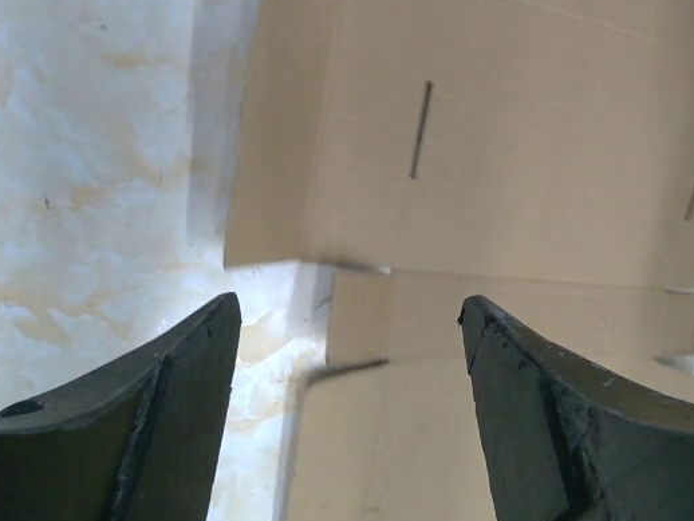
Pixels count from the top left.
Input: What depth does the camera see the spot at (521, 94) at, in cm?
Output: The camera is 34.4 centimeters from the spot at (521, 94).
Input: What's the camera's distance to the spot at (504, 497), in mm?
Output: I'd estimate 113 millimeters.
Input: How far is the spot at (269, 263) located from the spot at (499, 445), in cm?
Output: Close to 21.1 centimeters.
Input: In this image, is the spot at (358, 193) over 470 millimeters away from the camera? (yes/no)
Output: no
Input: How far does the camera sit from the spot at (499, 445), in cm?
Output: Somewhere near 11.7 centimeters.
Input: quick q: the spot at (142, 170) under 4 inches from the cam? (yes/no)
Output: no
